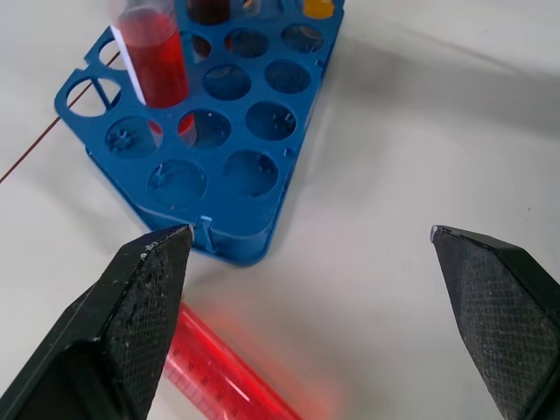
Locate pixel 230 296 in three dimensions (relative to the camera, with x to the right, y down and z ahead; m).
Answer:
(-0.027, 0.047, 0.191)

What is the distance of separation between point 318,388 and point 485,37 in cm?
32.2

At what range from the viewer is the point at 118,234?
20.2 cm

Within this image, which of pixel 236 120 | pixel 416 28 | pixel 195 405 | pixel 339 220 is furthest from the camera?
pixel 416 28

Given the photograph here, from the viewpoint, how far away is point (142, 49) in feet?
0.493

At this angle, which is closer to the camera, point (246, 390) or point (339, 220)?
point (246, 390)

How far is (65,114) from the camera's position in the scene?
18.1cm

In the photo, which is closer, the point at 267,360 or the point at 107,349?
the point at 107,349

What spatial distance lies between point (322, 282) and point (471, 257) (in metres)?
0.122

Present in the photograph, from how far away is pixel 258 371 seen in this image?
174 mm

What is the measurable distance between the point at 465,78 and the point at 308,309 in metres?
0.230

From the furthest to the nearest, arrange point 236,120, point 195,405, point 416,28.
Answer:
point 416,28 > point 236,120 > point 195,405

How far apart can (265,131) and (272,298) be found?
96 mm

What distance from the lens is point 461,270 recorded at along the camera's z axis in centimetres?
8.6

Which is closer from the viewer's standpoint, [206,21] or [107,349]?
[107,349]

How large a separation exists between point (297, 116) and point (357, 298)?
107 mm

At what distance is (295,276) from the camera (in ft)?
0.650

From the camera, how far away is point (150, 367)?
0.071 m

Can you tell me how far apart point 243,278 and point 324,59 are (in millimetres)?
142

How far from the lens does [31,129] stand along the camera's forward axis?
0.225 metres

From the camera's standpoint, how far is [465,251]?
0.084m

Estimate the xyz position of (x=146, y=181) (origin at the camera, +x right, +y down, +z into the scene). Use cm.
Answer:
(-6.5, -1.4, 16.8)

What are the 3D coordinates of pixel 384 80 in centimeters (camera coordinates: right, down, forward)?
(8.2, -10.2, 26.9)
